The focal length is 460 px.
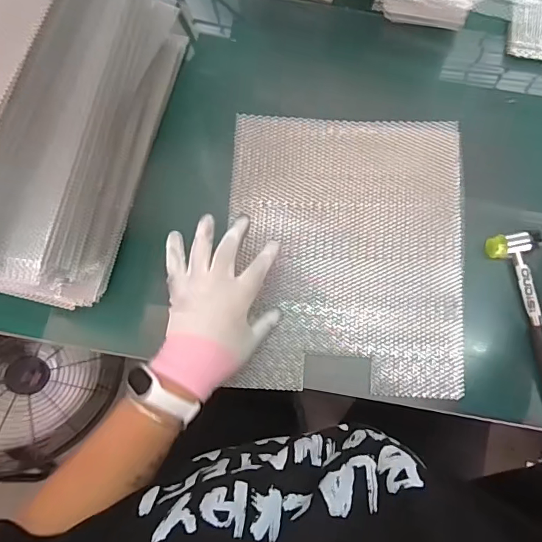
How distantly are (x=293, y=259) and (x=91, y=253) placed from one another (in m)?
0.21

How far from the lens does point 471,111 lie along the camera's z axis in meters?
0.66

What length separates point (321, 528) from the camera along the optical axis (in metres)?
0.30

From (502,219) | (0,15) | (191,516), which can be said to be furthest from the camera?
(502,219)

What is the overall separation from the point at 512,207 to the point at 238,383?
0.47 m

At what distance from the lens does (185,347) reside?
0.45m

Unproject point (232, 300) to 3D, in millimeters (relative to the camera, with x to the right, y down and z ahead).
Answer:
(-33, 31, 458)

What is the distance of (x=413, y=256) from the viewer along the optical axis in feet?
1.72

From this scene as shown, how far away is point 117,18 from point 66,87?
0.330 feet

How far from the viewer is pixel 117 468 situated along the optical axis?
1.390 feet

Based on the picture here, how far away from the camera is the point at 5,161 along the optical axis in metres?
0.43

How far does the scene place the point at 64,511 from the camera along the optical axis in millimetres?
403

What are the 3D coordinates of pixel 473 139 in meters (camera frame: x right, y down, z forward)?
(0.311, -0.198, 0.671)

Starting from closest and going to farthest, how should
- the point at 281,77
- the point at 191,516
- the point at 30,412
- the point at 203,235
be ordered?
the point at 191,516 → the point at 203,235 → the point at 281,77 → the point at 30,412

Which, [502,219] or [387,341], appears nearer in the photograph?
[387,341]

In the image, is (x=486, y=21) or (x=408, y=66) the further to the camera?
(x=408, y=66)

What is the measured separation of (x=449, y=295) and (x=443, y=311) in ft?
0.06

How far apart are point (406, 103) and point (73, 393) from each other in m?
0.92

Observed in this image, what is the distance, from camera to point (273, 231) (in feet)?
1.80

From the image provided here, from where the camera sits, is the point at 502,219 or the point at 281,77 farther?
the point at 281,77

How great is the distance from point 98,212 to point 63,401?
707 millimetres

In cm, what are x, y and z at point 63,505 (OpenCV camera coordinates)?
(-17.0, 19.9, 40.6)

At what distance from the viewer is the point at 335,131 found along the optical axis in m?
0.57
